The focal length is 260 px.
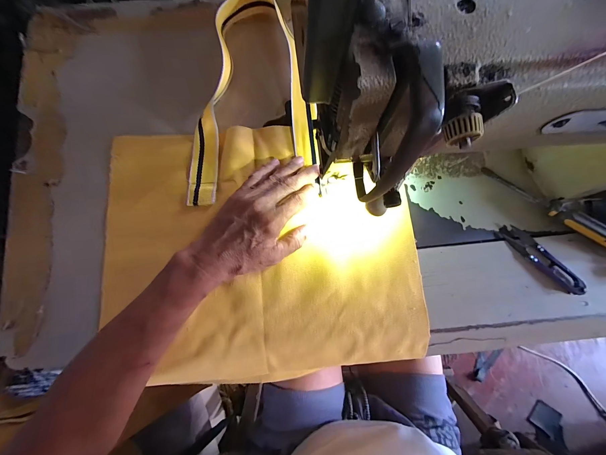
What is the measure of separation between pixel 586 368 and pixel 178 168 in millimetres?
1545

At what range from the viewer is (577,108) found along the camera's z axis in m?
0.130

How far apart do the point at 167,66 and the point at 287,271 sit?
298 millimetres

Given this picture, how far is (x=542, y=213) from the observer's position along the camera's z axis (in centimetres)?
31.4

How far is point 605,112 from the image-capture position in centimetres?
13.6

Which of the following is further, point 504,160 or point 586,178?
point 504,160

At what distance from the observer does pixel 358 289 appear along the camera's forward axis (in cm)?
29.6

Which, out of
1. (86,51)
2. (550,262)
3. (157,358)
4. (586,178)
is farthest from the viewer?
(86,51)

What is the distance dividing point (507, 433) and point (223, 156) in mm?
891

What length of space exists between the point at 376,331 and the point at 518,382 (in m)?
1.134

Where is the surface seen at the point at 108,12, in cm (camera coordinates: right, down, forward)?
(-27.5, -30.3, 36.7)

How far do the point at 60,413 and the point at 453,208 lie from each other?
1.422ft

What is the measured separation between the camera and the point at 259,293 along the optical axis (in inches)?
11.66

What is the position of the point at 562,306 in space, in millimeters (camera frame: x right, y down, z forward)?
(296, 91, 297)

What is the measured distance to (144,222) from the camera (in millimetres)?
295

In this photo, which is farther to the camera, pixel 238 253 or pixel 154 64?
pixel 154 64

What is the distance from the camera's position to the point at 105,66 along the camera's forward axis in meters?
0.339

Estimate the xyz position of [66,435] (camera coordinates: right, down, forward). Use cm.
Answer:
(-18.9, 16.6, 20.8)

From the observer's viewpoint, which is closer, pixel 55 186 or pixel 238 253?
pixel 238 253

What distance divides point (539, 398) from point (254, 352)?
1.282 m

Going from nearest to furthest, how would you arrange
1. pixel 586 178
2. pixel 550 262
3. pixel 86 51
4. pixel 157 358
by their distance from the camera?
pixel 157 358
pixel 586 178
pixel 550 262
pixel 86 51

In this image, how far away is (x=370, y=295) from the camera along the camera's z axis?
0.295 m

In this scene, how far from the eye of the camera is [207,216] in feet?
0.979
